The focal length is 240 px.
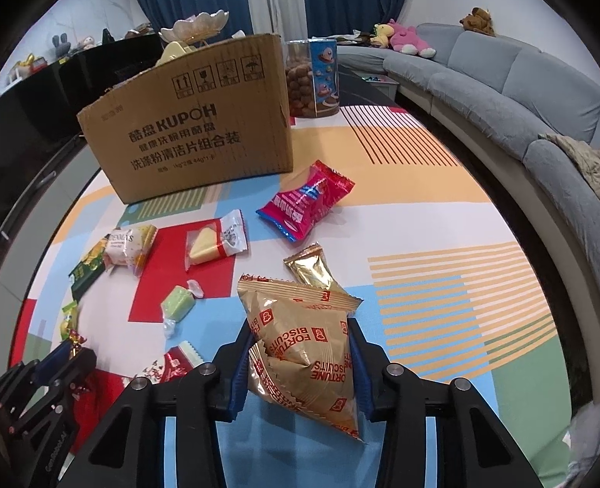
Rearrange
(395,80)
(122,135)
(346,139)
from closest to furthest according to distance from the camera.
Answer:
1. (122,135)
2. (346,139)
3. (395,80)

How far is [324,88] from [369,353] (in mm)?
379

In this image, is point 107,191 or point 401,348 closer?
point 401,348

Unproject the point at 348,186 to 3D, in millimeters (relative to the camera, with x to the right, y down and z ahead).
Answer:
(37, -45, 177)

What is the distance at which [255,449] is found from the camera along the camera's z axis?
94mm

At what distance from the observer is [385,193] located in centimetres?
21.8

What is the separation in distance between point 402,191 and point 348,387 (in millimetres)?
194

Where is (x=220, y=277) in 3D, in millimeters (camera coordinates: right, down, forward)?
(-61, 25, 173)

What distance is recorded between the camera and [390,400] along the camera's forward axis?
5.8cm

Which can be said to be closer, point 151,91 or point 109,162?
point 151,91

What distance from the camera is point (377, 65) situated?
1374 mm

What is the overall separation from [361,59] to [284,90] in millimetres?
1791

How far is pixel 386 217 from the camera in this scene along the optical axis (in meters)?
0.20

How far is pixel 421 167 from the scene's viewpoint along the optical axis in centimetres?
24.6

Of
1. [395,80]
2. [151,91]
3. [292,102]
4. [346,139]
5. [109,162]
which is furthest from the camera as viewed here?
[395,80]

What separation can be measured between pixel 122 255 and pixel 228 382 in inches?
6.95

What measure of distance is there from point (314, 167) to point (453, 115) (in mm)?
1067

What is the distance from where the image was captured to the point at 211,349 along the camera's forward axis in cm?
13.7

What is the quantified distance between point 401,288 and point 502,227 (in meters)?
0.15

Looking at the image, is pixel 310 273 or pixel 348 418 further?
pixel 310 273

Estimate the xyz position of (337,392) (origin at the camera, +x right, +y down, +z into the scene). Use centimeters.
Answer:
(1.6, 6.1, 8.3)

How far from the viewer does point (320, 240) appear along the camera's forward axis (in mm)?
187

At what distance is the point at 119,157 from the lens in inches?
7.85
